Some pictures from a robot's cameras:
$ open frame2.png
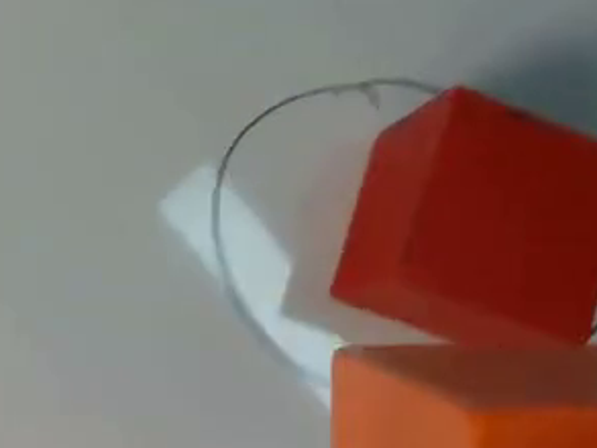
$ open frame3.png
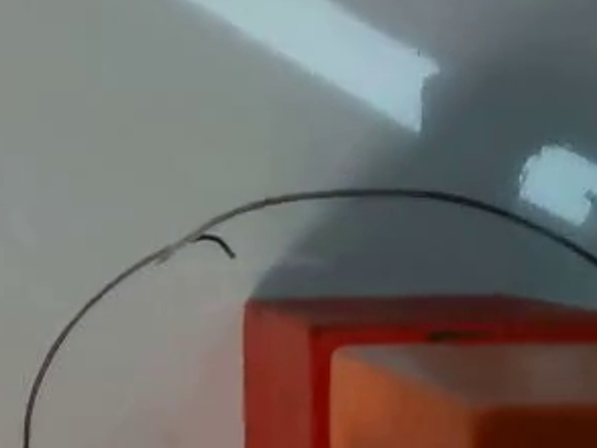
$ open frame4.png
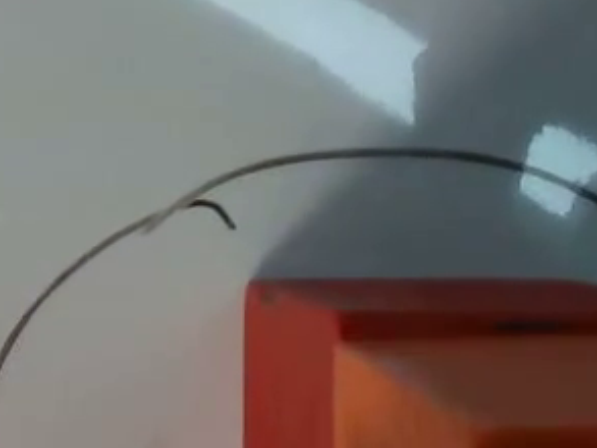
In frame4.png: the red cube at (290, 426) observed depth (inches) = 6.1
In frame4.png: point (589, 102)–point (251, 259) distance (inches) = 2.3
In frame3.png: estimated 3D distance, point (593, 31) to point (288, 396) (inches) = 3.9
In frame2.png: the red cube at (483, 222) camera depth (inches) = 11.8
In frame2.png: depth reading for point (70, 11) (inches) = 13.5
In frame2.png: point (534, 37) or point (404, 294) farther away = point (534, 37)
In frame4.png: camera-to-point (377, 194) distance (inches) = 7.6
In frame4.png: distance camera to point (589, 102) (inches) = 7.9
